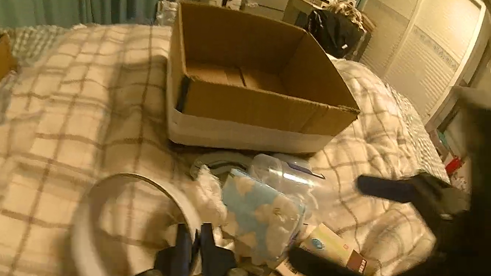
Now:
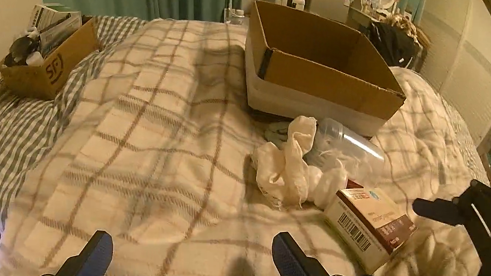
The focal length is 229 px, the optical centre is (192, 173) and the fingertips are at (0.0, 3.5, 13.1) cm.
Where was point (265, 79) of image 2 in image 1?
[184, 112]
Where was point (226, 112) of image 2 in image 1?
[141, 156]
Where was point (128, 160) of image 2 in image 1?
[39, 241]
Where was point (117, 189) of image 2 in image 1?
out of view
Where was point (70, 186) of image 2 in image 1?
out of view
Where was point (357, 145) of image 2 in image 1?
[300, 182]
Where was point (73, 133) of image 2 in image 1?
out of view
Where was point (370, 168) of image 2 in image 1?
[316, 202]
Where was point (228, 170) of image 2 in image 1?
[142, 240]
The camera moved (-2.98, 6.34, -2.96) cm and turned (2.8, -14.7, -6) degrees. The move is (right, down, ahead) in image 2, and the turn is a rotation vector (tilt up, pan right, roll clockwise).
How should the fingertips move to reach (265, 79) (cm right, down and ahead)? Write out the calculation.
In image 1: (184, 112)
Lens distortion: too large to triangulate
Depth by eye ≈ 23.0 cm
Right of the camera ≈ 8.2 cm
Down from the camera ≈ -10.5 cm
From the fingertips = (right, down, depth) - fingertips = (8.2, -10.5, 23.0) - (0.0, 3.5, 13.1) = (8.2, -14.0, 9.9) cm
Between the fingers? no
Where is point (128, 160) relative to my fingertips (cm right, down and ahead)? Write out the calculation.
In image 1: (39, 241)
Lens distortion: too large to triangulate
Depth by eye ≈ 19.9 cm
Right of the camera = (x - centre x) * depth / focal length = (128 - 192) * 19.9 / 229 = -5.6 cm
Down from the camera = (y - centre y) * depth / focal length = (160 - 173) * 19.9 / 229 = -1.1 cm
From the fingertips = (right, down, depth) - fingertips = (-5.6, -1.1, 19.9) - (0.0, 3.5, 13.1) = (-5.6, -4.6, 6.8) cm
Between the fingers? no
